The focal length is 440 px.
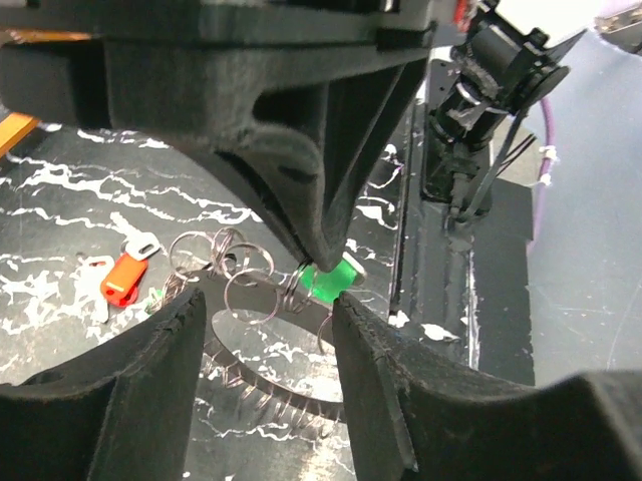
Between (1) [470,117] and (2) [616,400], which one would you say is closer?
(2) [616,400]

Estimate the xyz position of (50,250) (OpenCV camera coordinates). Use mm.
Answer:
(-217, 8, 326)

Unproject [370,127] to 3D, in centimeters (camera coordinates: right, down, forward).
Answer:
(1.3, -3.1, 12.1)

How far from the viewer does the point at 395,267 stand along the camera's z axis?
1.289 ft

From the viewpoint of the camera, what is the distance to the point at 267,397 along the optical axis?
12.45 inches

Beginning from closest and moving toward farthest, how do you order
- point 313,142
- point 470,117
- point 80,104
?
point 80,104 < point 313,142 < point 470,117

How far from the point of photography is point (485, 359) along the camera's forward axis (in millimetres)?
370

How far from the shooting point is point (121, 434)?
0.063m

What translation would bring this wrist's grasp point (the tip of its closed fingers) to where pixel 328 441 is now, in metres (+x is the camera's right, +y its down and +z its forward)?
(0.024, 0.126, 0.165)

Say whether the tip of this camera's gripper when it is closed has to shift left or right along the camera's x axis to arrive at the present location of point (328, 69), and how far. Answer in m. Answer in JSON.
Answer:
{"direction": "right", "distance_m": 0.020}

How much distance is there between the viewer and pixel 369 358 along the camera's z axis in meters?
0.089

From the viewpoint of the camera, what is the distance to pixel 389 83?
0.114m

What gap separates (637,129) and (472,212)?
285 millimetres

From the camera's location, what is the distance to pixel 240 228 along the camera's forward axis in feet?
1.227

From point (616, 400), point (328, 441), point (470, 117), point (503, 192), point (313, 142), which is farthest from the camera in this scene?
point (503, 192)

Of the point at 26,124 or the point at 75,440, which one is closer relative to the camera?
the point at 75,440

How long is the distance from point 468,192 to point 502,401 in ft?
1.361

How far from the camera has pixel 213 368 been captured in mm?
316

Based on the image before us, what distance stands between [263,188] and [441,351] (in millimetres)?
297

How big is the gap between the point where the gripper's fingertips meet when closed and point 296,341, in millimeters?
202

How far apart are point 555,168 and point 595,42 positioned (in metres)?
0.256

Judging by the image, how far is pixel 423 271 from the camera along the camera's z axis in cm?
39.9

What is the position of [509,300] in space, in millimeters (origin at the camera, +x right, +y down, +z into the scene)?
(165, 53, 402)

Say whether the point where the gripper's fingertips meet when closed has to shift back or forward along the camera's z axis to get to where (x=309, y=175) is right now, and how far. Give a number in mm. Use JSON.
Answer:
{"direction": "back", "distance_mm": 55}

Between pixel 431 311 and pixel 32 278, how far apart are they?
1.072 ft

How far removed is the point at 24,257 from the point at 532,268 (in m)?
0.444

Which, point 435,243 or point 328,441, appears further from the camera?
point 435,243
